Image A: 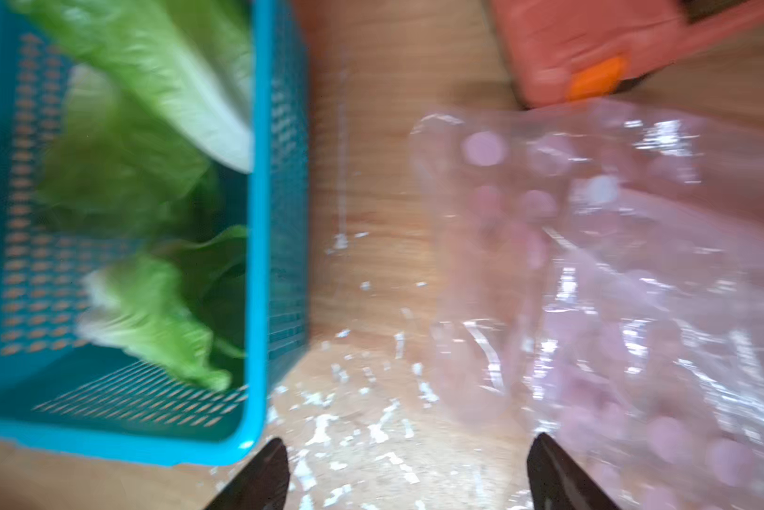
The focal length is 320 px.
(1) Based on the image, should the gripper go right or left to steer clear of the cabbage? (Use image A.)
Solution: Right
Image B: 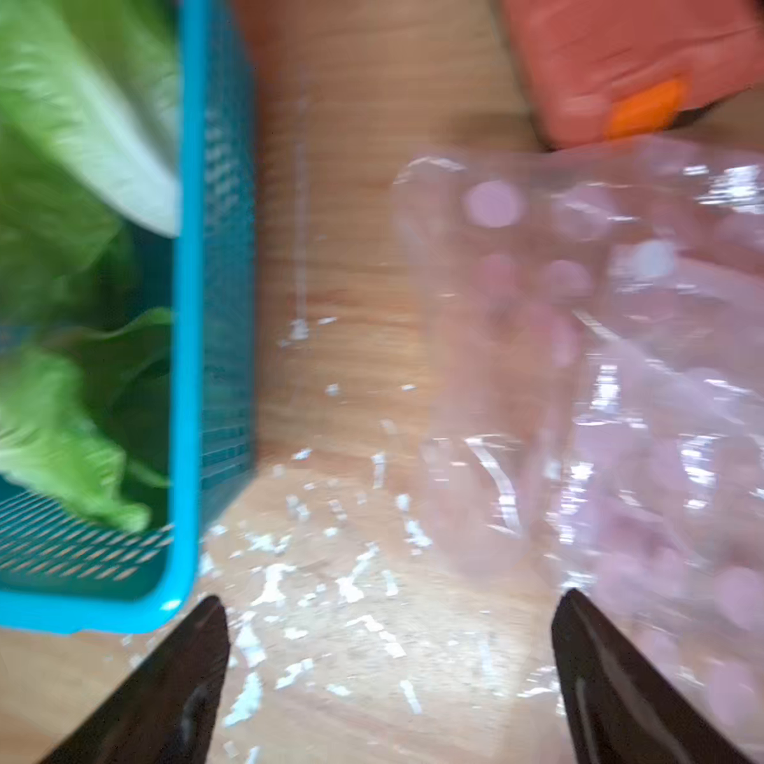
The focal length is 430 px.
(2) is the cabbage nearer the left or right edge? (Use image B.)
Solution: Left
